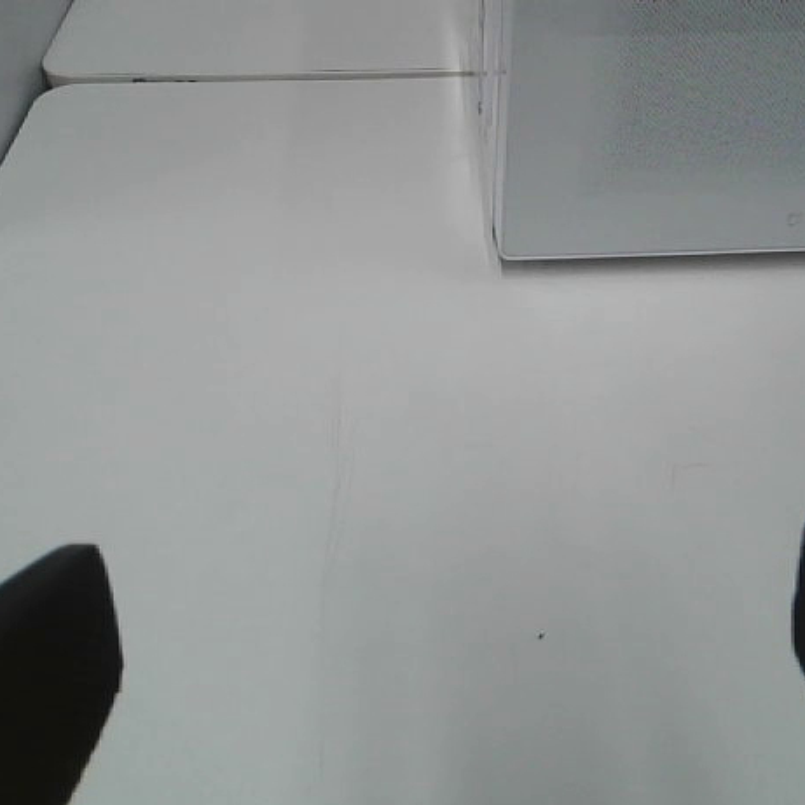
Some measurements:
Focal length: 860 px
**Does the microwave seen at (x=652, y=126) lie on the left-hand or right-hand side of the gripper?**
right

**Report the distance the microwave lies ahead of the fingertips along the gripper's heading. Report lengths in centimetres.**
37.3

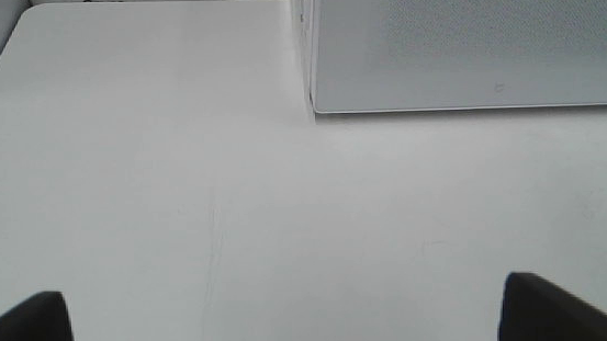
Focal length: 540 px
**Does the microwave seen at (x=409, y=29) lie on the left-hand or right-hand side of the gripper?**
right

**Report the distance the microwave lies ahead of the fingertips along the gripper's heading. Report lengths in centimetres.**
37.4

